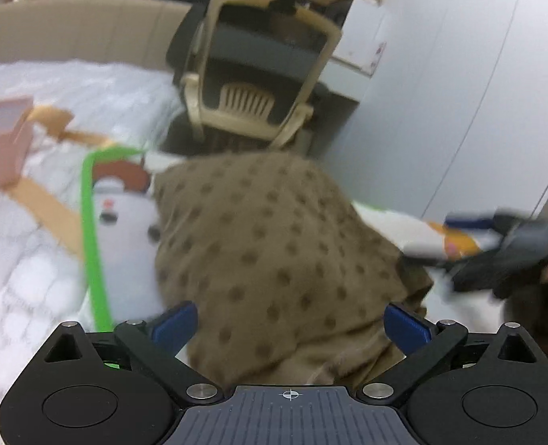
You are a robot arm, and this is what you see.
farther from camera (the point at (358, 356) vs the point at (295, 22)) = point at (295, 22)
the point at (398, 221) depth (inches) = 18.4
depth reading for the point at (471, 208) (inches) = 33.3
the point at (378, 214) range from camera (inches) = 18.1
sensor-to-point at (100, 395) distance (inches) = 2.0
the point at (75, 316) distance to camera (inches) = 6.9
